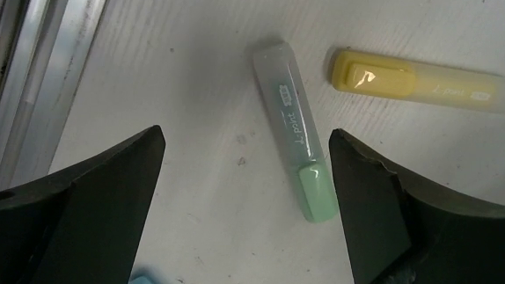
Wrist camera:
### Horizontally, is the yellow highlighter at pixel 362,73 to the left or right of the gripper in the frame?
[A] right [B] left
A

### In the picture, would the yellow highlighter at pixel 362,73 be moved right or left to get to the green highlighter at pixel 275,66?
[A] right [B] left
B

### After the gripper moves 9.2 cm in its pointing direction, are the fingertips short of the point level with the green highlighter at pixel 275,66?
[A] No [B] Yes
A

